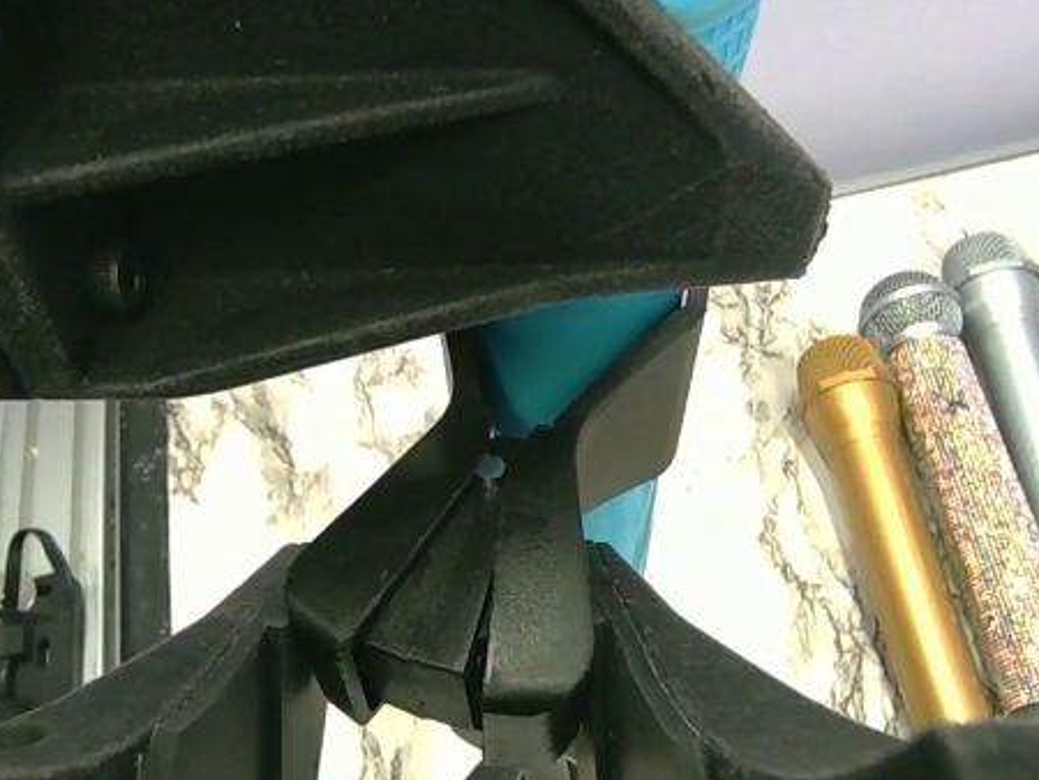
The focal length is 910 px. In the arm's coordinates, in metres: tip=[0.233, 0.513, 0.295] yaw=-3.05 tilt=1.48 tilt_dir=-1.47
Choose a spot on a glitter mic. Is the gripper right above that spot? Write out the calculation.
Glitter mic: at (1028, 638)
Spot straight below the gripper: (451, 565)
Gap right in the picture ≈ 0.211 m
Gap up in the picture ≈ 0.076 m (as if seen from straight overhead; perspective puts the point's pixel below the landing spot)
Picture right, in the arm's axes = (cos(yaw), sin(yaw)) = (cos(-3.05), sin(-3.05)) = (-0.996, -0.091)
Picture up, in the arm's axes = (-sin(yaw), cos(yaw)) = (0.091, -0.996)
Move = gap right × picture right + gap up × picture up = 0.211 × (-0.996, -0.091) + 0.076 × (0.091, -0.996) = (-0.203, -0.095) m
Target = tip + move = (0.233, 0.513) + (-0.203, -0.095) = (0.030, 0.418) m
Distance to move = √((-0.203)² + (-0.095)²) = 0.224 m
Lined up (within 0.02 m)? 0.224 ≥ 0.02, so no
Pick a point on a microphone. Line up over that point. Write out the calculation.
Microphone: at (993, 278)
Spot straight below the gripper: (451, 565)
Gap right in the picture ≈ 0.252 m
Gap up in the picture ≈ 0.267 m
Picture right, in the arm's axes = (cos(yaw), sin(yaw)) = (cos(-3.05), sin(-3.05)) = (-0.996, -0.091)
Picture up, in the arm's axes = (-sin(yaw), cos(yaw)) = (0.091, -0.996)
Move = gap right × picture right + gap up × picture up = 0.252 × (-0.996, -0.091) + 0.267 × (0.091, -0.996) = (-0.227, -0.289) m
Target = tip + move = (0.233, 0.513) + (-0.227, -0.289) = (0.006, 0.224) m
Distance to move = √((-0.227)² + (-0.289)²) = 0.367 m
Lined up already (within 0.02 m)? 0.367 ≥ 0.02, so no
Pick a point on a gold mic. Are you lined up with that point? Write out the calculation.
Gold mic: at (848, 393)
Spot straight below the gripper: (451, 565)
Gap right in the picture ≈ 0.163 m
Gap up in the picture ≈ 0.199 m
Picture right, in the arm's axes = (cos(yaw), sin(yaw)) = (cos(-3.05), sin(-3.05)) = (-0.996, -0.091)
Picture up, in the arm's axes = (-sin(yaw), cos(yaw)) = (0.091, -0.996)
Move = gap right × picture right + gap up × picture up = 0.163 × (-0.996, -0.091) + 0.199 × (0.091, -0.996) = (-0.144, -0.213) m
Target = tip + move = (0.233, 0.513) + (-0.144, -0.213) = (0.089, 0.300) m
Distance to move = √((-0.144)² + (-0.213)²) = 0.257 m
Lined up (within 0.02 m)? 0.257 ≥ 0.02, so no
